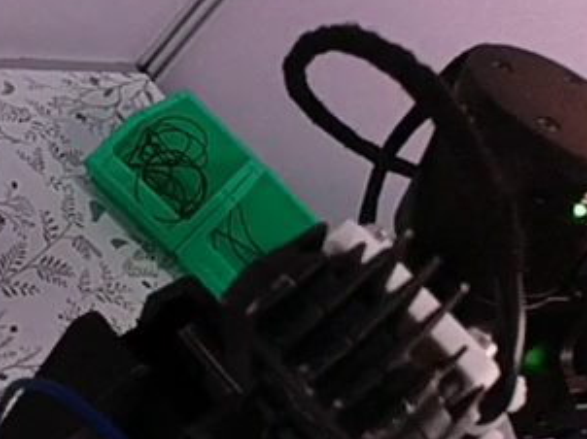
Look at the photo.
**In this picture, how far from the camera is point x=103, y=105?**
About 29.3 inches.

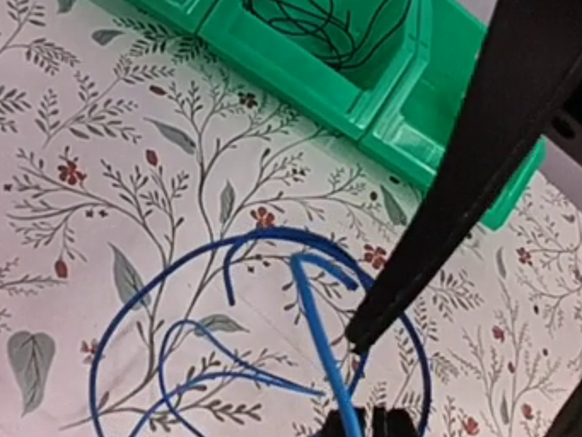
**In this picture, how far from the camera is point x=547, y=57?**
About 3.5 inches.

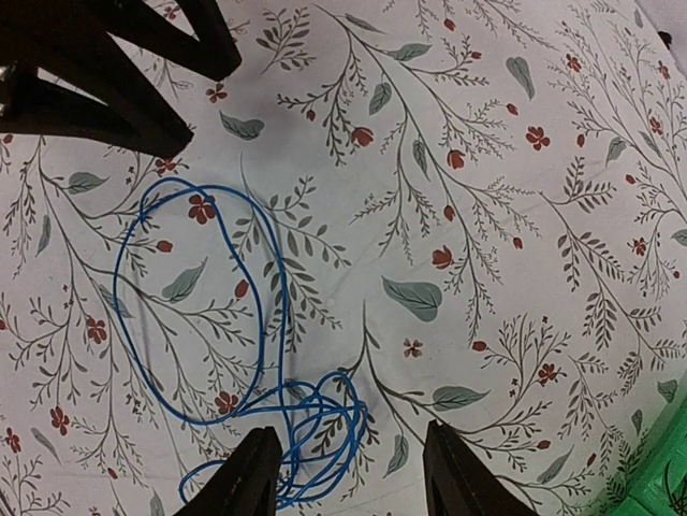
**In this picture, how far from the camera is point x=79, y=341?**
About 6.8 inches.

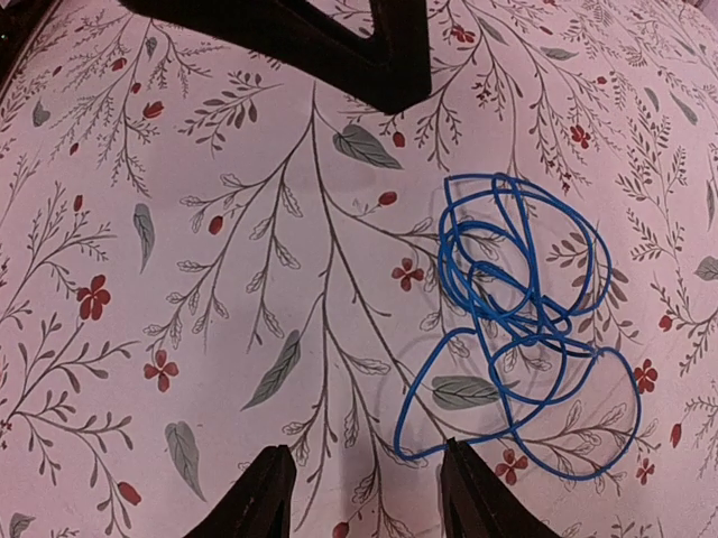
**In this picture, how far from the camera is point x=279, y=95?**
About 6.7 inches.

